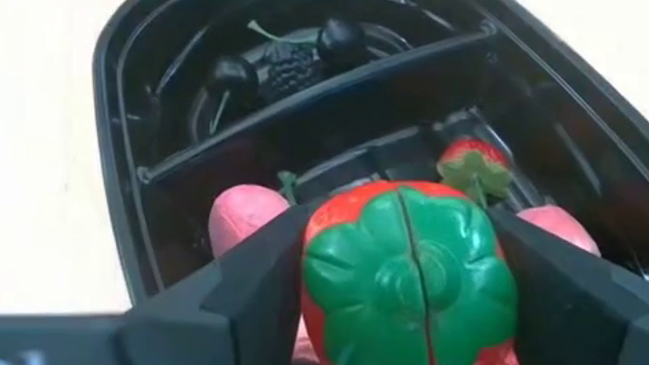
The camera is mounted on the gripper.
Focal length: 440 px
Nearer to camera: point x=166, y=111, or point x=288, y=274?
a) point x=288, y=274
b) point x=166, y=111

a) point x=288, y=274

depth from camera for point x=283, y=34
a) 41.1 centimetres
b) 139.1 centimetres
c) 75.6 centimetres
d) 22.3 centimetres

d) 22.3 centimetres

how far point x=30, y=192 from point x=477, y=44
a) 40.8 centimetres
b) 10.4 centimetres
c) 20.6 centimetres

c) 20.6 centimetres

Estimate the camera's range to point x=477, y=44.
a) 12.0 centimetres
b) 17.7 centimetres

b) 17.7 centimetres

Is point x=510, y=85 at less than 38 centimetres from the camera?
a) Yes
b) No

a) Yes

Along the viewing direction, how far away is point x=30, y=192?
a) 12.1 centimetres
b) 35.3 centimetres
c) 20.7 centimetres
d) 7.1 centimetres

c) 20.7 centimetres

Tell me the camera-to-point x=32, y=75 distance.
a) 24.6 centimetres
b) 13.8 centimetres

a) 24.6 centimetres

